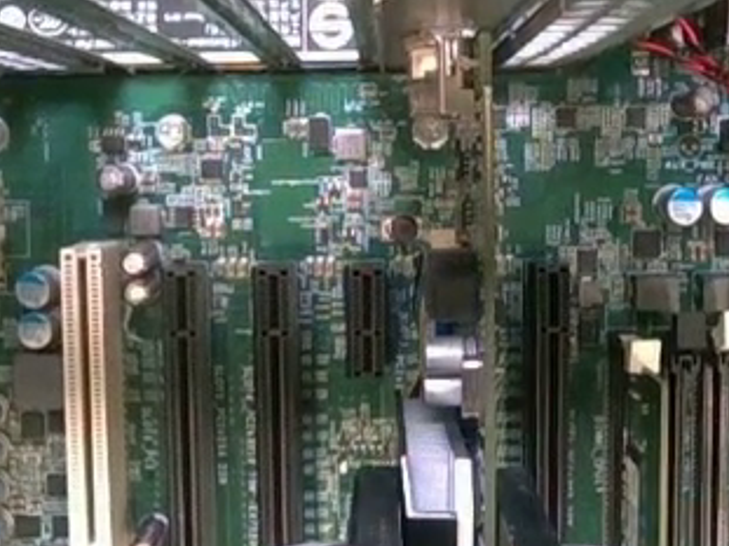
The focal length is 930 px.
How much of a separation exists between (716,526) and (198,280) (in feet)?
0.43

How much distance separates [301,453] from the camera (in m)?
0.22

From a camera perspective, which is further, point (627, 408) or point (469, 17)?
point (627, 408)

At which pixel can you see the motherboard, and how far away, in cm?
[282,181], 20.9 cm

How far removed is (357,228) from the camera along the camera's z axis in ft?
0.69

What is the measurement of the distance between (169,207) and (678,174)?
0.381 ft

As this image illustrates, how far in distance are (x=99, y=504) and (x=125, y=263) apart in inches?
2.11

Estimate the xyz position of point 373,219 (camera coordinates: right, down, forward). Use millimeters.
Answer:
(2, -12, 210)

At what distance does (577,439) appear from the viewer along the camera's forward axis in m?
0.22

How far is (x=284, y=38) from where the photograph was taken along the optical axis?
162mm

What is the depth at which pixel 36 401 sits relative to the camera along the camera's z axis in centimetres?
21.3

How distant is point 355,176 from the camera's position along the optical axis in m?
0.21

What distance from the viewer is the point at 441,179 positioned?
0.21 m

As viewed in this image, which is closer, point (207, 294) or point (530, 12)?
point (530, 12)

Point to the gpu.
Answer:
(453, 340)

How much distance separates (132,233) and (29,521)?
0.235 ft

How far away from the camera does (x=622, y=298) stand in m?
0.21

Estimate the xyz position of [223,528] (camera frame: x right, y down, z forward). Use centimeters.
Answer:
(-3.3, 5.9, 21.8)
